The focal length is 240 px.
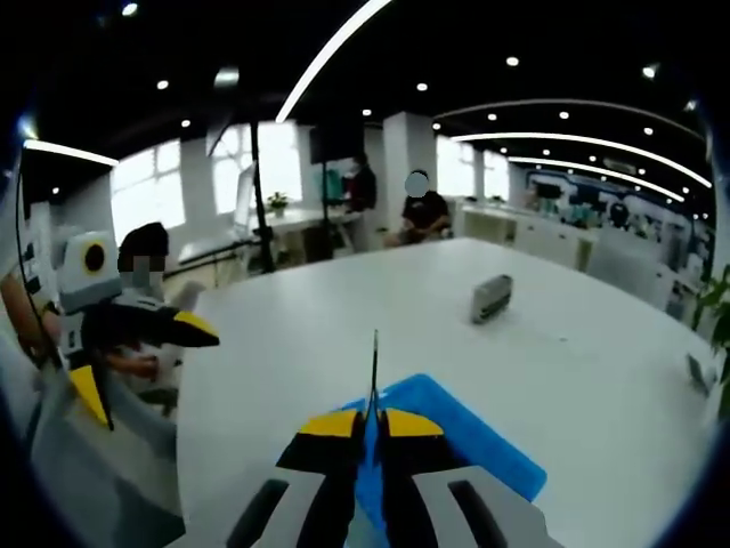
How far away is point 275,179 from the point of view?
3.555 metres

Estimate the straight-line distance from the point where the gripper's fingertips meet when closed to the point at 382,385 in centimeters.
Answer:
18.0

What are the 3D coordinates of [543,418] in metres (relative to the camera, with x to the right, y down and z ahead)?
(0.213, 0.154, 0.207)

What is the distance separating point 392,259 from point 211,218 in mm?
3774

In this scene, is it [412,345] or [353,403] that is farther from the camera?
[412,345]

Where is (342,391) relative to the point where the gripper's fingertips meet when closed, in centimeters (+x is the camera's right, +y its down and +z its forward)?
(-3.6, 6.4, 16.2)

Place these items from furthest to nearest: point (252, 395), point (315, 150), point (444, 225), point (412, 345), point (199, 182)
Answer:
point (199, 182), point (444, 225), point (315, 150), point (412, 345), point (252, 395)

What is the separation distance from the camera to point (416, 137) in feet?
10.722

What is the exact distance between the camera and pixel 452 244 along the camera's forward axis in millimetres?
985

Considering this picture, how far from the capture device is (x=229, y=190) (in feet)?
10.597

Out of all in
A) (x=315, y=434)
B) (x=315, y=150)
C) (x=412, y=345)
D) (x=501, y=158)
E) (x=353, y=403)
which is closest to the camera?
(x=315, y=434)

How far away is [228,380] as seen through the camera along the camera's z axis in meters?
0.291

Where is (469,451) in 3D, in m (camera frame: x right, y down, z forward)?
(0.093, 0.146, 0.173)

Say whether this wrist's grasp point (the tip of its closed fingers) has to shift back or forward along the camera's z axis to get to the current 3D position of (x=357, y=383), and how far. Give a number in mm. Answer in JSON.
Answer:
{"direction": "forward", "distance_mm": 174}

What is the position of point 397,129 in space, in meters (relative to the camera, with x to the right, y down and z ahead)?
(0.474, -2.625, 3.265)

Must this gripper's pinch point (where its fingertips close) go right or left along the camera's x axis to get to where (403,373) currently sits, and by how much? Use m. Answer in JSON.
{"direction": "right", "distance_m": 0.043}

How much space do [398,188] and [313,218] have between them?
7.259ft

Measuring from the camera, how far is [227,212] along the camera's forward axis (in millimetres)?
3345

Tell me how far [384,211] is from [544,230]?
2.944m

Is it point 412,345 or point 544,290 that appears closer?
point 412,345

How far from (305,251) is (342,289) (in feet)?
7.615

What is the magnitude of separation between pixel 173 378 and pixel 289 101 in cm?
345.3

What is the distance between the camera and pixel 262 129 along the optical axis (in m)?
3.116

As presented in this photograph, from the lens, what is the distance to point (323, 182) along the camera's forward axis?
5.638ft

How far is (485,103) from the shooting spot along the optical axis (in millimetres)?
2557

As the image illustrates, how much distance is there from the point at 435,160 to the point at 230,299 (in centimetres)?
408.7

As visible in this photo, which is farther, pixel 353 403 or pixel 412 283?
pixel 412 283
